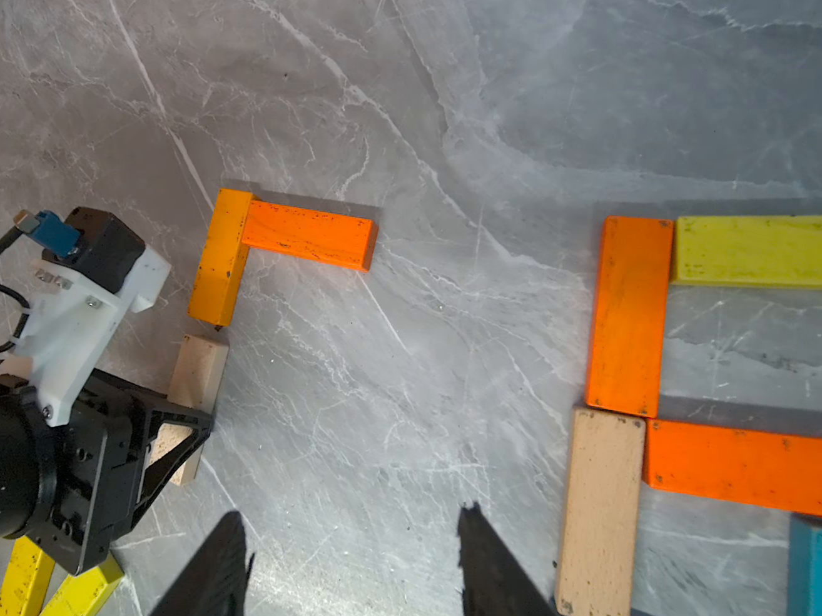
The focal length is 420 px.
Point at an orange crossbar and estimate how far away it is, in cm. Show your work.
Position in the image: (310, 234)
Edge pixels: (304, 258), (314, 211)
Size in pixels = sqrt((314 - 304)**2 + (258 - 211)**2) = 48 px
Physical size ~ 2.9 cm
Depth = focal length * physical size / size in pixels = 420 * 2.9 / 48 = 25.4 cm
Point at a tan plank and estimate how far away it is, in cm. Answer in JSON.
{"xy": [593, 591], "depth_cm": 19.4}
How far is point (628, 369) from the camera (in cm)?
20.2
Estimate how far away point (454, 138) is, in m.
0.264
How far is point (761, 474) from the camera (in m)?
0.180
